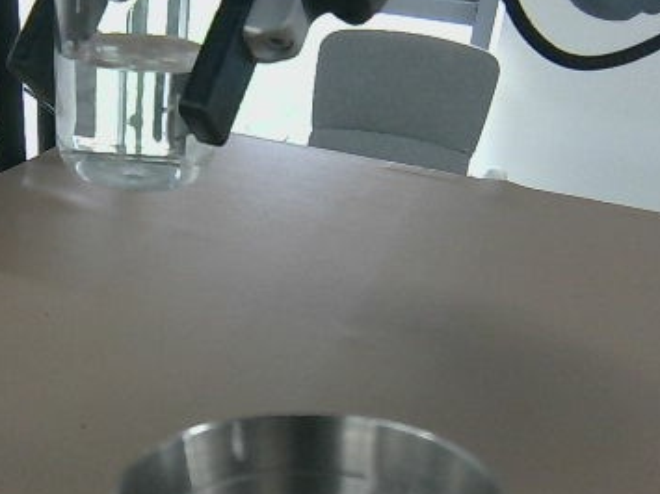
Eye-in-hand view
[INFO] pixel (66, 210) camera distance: 96.4 cm.
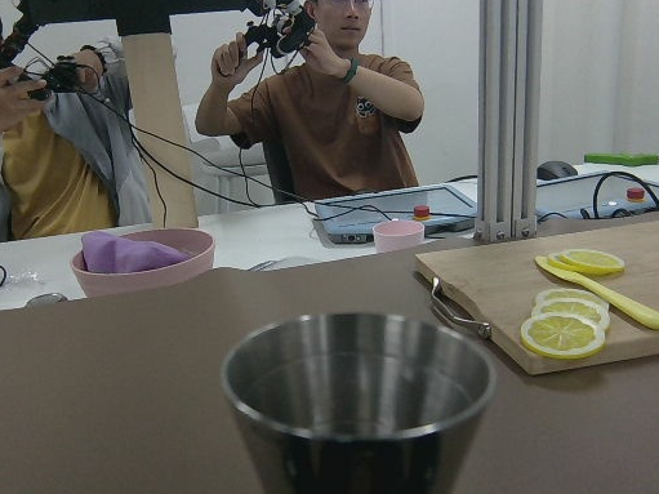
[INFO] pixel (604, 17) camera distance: 257.5 cm.
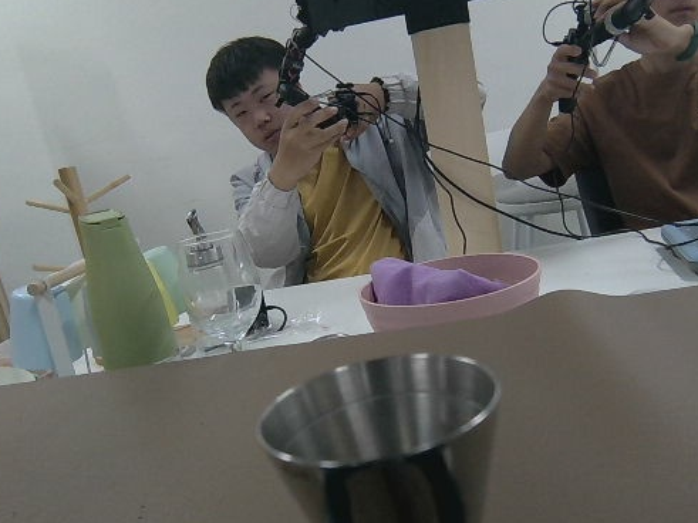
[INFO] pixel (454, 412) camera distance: 14.3 cm.
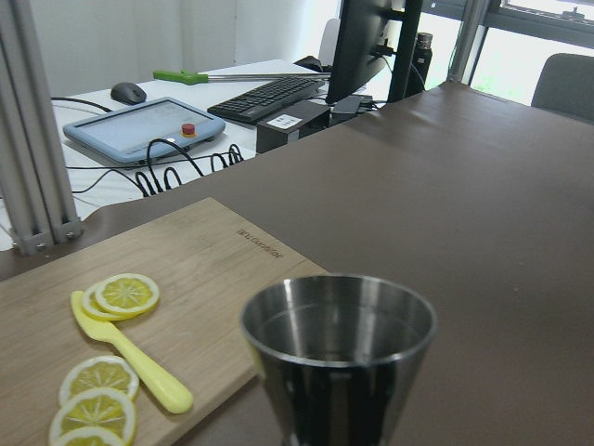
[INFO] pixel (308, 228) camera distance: 58.7 cm.
